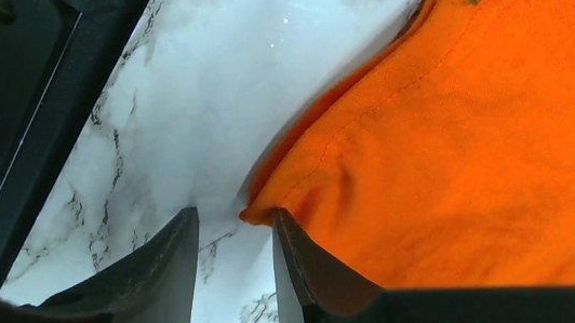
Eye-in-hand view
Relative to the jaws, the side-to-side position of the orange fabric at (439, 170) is 7.3 centimetres right.
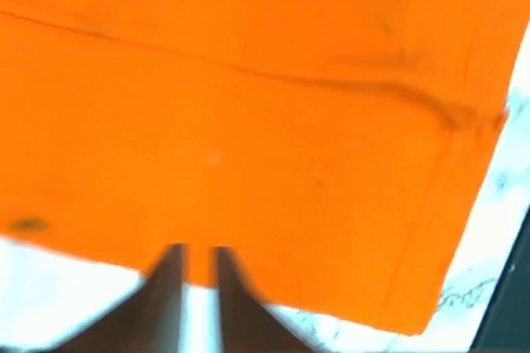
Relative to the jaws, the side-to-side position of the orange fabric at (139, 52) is 3.0 centimetres left.
